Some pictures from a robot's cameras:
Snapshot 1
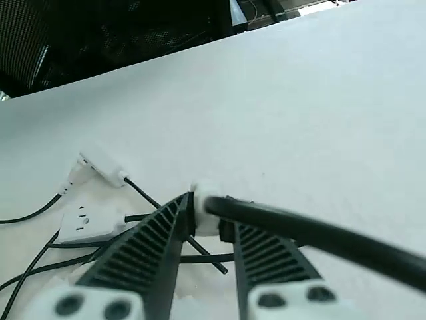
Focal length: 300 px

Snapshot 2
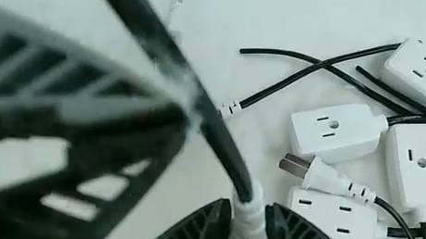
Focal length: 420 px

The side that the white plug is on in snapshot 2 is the right.
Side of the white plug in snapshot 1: left.
